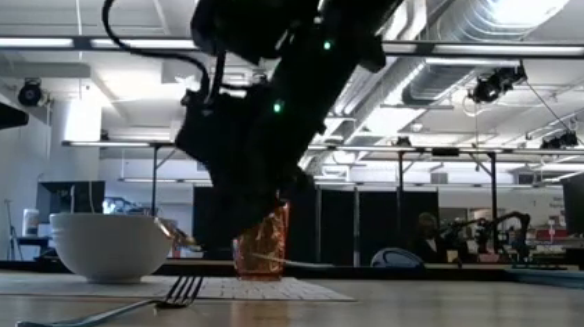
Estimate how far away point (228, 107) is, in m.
0.374
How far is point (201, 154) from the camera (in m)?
0.309
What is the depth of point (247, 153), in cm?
30.0
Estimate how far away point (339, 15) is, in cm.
37.3
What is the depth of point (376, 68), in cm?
36.6
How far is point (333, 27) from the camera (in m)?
0.347
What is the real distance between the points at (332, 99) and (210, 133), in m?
0.118
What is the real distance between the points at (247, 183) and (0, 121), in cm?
24.6
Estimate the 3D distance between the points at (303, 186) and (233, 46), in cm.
14.3
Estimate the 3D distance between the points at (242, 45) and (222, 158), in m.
0.116
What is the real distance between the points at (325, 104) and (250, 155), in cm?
10.5
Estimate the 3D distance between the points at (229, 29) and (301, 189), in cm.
15.8
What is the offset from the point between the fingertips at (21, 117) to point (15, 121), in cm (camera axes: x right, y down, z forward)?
-0.2, 0.5, -0.7
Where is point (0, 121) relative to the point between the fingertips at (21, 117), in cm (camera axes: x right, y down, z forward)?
-1.3, 0.6, -1.2
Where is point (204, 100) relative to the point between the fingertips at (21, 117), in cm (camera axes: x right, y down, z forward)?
17.3, -0.3, -5.0
